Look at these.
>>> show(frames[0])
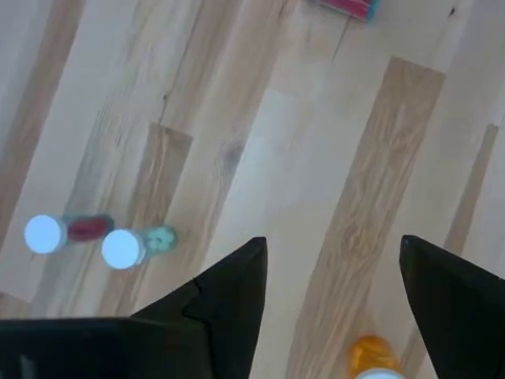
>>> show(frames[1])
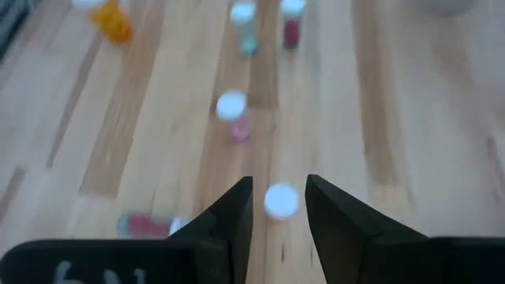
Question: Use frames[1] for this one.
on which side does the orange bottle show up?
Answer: left

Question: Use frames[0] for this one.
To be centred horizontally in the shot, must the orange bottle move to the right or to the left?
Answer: left

